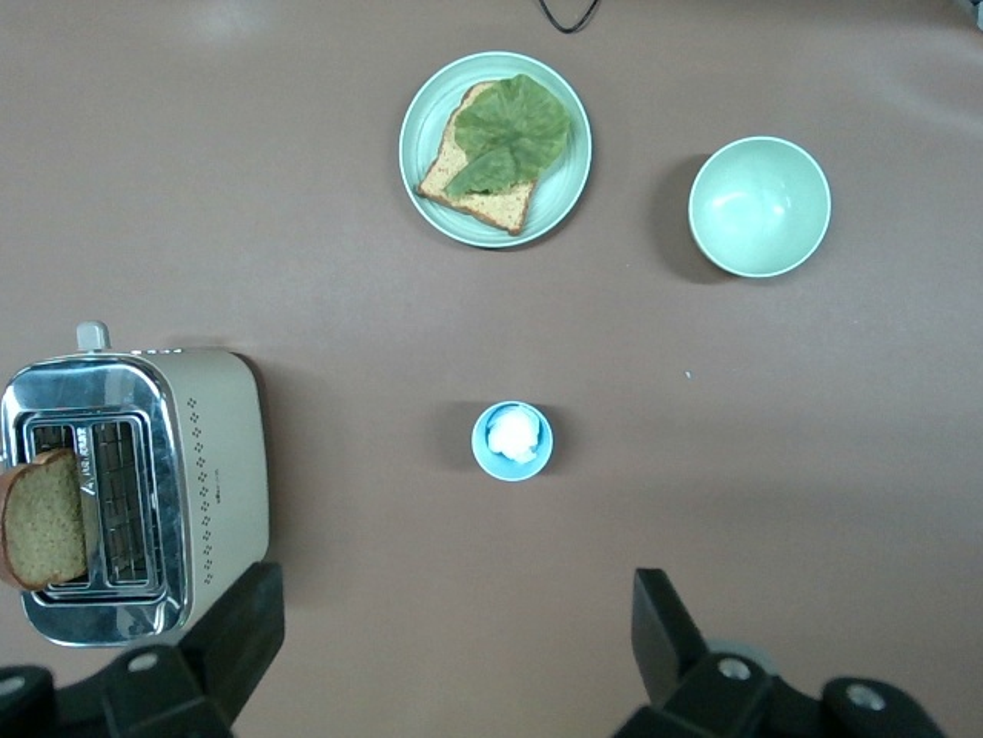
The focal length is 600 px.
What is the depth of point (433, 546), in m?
0.67
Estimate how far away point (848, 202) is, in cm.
61.9
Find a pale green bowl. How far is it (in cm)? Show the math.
Pixel: (759, 196)
Edge pixels: (690, 207), (830, 207)
Size in pixels = 830 − 690 = 140 px
Real size ≈ 13.1 cm
Distance from the camera = focal length × real size ÷ size in pixels = 600 × 13.1 ÷ 140 = 56.1 cm
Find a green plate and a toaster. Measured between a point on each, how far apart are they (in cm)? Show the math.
Green plate: pixel (561, 185), depth ≈ 62.3 cm
Toaster: pixel (162, 423), depth ≈ 49.7 cm
Gap in the image plane ≈ 42.3 cm
Depth gap = 62.3 − 49.7 = 12.6 cm
Distance = √(gap in the image plane² + depth gap²) = √(42.3² + 12.6²) = 44.1 cm
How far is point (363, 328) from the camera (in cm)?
65.6
